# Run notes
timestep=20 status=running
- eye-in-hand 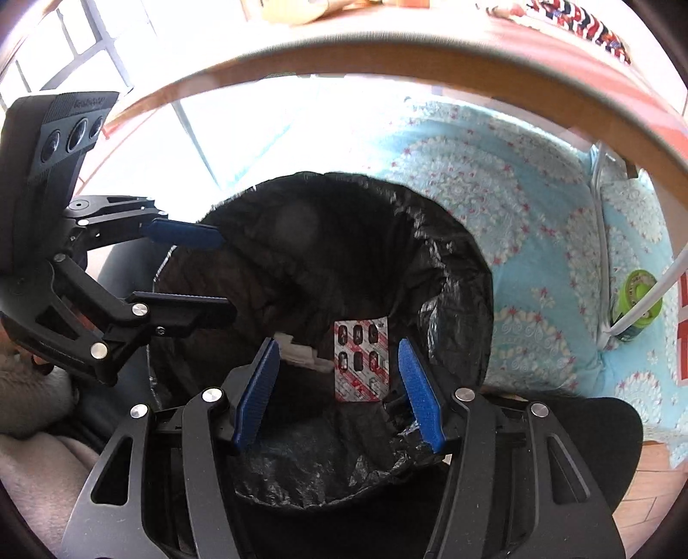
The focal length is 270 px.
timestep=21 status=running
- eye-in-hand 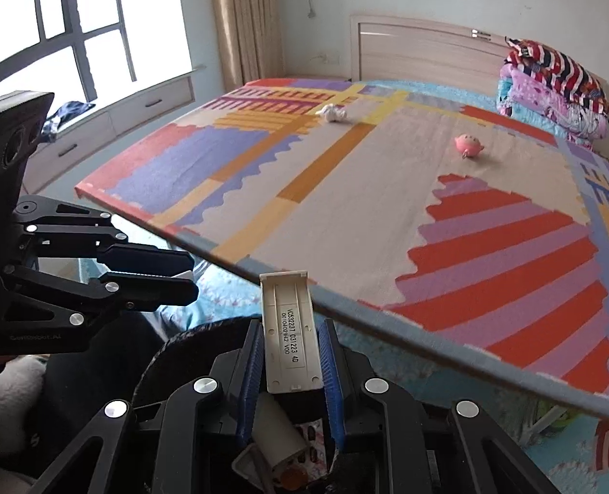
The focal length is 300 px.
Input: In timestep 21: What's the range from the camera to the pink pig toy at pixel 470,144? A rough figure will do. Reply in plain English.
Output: The pink pig toy at pixel 470,144 sits about 11 in away.
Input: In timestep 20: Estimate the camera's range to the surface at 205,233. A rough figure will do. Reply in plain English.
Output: It's roughly 6 in from the lens.
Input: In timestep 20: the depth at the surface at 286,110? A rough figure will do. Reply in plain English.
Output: The depth is 22 in.
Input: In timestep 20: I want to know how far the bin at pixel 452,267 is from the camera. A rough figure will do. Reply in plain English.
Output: Around 5 in.
